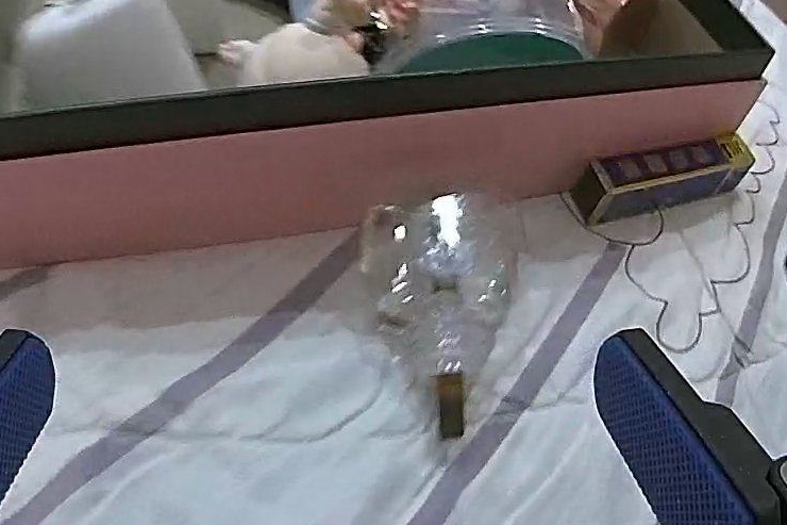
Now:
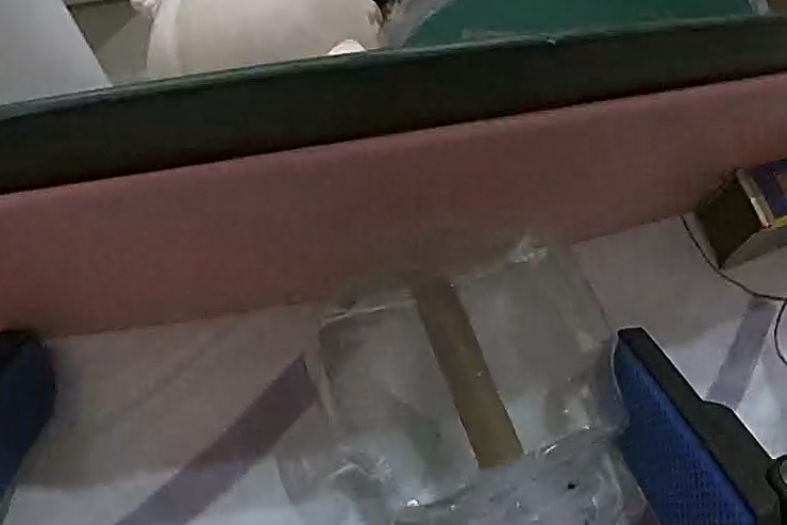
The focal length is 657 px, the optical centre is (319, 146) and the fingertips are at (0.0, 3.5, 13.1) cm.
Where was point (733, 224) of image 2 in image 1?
[592, 193]
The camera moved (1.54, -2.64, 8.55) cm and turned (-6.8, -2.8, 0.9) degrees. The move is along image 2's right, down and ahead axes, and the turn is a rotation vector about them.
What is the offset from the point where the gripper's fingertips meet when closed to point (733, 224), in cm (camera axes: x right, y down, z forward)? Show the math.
Same point in image 1: (592, 193)
Lens distortion: large, but it has little effect on this depth
Without the rotation = (592, 193) rotated by (6.8, 2.8, -0.9) degrees = (630, 110)
Parallax in y = 110 - 224 = -114 px
Pixels from centre = 110 - 146 = -36 px
Depth = (focal length · move down - pixels from centre · move ahead) / parallax = (657 · (-2.64) - (-36) · 8.55) / (-114) = (-1734.48 - (-307.8)) / (-114) = -1426.68 / (-114) = 12.5 cm
Right of the camera ≈ 9.3 cm
Down from the camera ≈ 1.7 cm
Offset = (right, down, depth) - fingertips = (9.3, 1.7, 12.5) - (0.0, 3.5, 13.1) = (9.3, -1.8, -0.6) cm
Between the fingers? no
